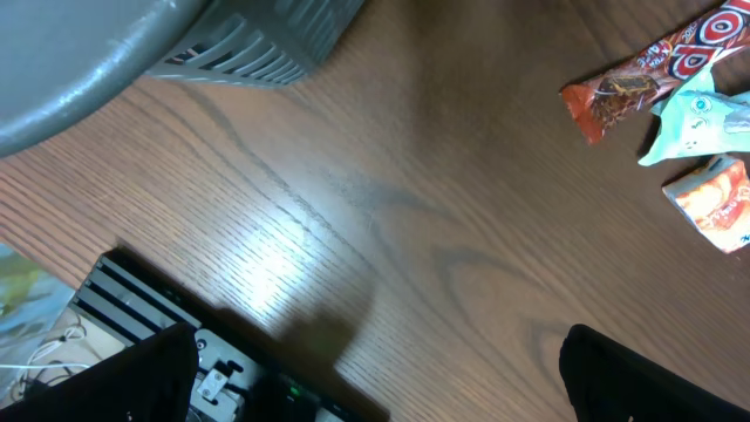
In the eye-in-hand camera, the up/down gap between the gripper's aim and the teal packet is 0.3 centimetres up.
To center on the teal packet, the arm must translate right.
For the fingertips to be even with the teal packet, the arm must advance 21.1 centimetres.
